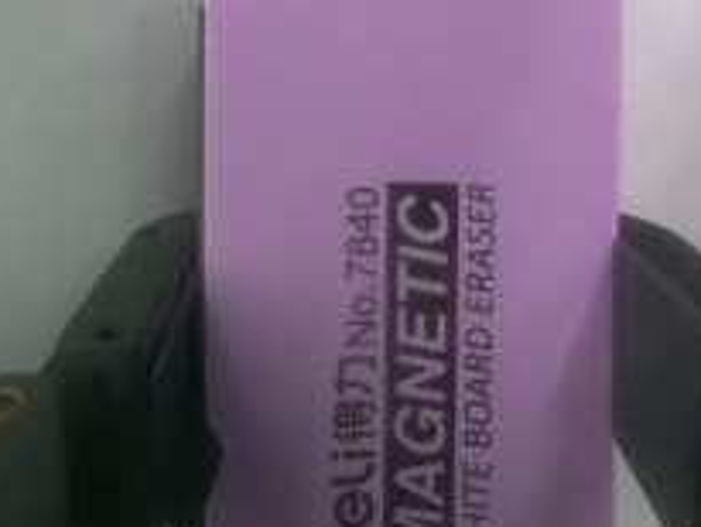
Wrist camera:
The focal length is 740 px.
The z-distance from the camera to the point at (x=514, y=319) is 0.08 meters.
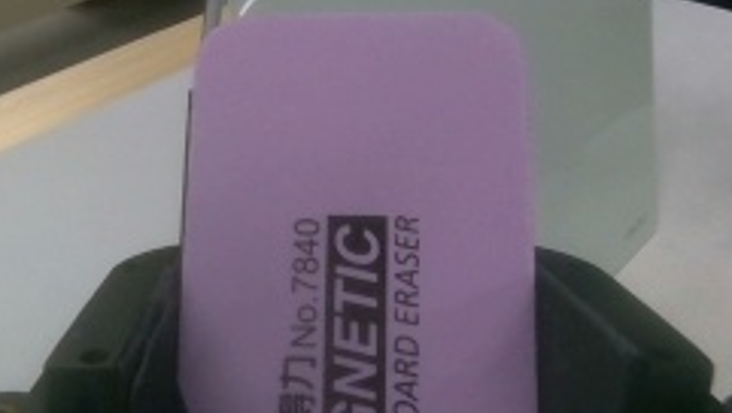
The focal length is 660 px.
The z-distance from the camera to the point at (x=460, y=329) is 0.08 meters.
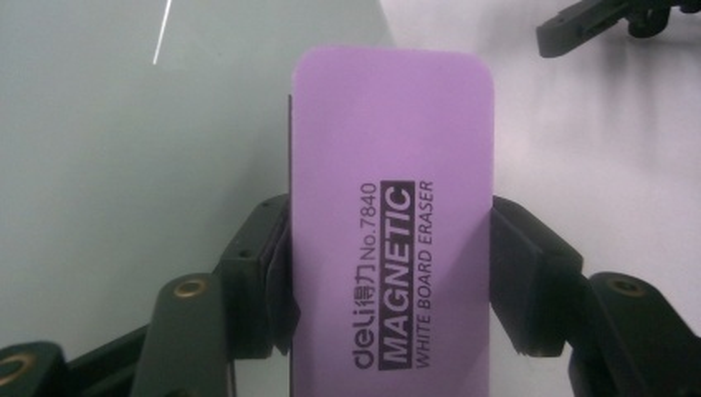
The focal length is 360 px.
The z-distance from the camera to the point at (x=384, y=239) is 0.08 meters.
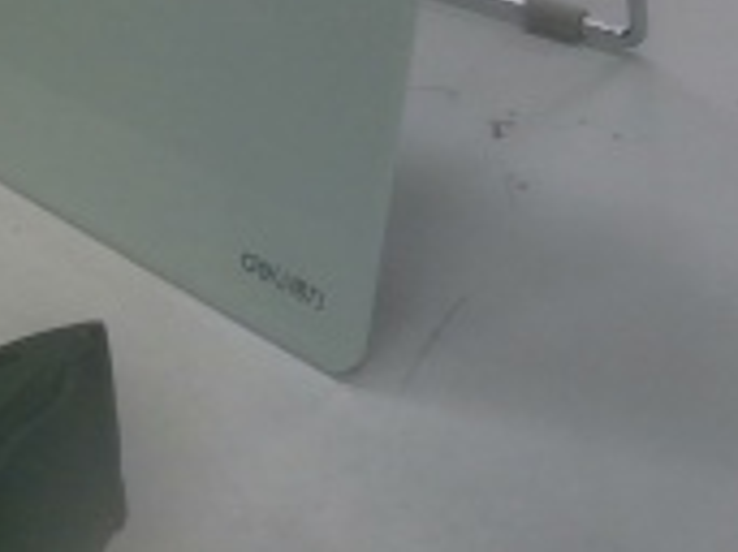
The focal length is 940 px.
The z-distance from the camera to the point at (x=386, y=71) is 0.15 meters.
